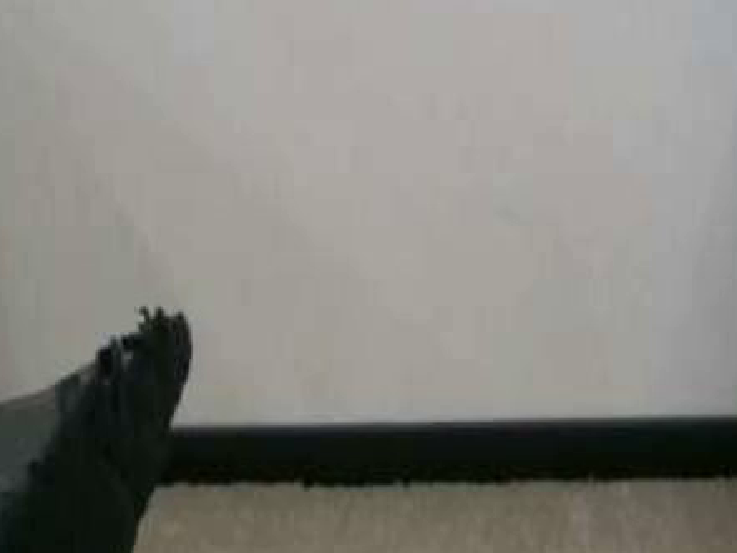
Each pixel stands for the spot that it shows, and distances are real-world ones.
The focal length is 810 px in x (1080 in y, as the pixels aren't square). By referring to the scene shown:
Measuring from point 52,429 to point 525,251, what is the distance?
0.68m

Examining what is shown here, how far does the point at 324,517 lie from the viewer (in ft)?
2.52

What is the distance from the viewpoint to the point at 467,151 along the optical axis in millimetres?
736

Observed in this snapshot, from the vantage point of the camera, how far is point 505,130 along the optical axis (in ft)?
2.39

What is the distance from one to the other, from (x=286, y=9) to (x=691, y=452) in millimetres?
495

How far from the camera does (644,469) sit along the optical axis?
77.2 centimetres

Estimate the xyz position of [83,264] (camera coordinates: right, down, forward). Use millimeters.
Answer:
(-267, -7, 804)

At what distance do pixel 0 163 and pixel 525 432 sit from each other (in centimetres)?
52.9

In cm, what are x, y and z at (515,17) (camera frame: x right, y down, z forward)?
(13.0, -16.8, 70.5)

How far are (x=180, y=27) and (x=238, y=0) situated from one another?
0.06 metres

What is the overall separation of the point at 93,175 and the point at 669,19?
20.92 inches

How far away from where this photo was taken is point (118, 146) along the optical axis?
2.546 feet

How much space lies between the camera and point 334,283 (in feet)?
2.55

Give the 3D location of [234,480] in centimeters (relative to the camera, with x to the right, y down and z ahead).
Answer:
(-13.1, 15.5, 82.4)

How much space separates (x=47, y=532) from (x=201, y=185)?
2.302 feet

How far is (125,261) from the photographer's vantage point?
0.80 meters

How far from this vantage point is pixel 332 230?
76.7cm

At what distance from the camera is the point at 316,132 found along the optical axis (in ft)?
2.46
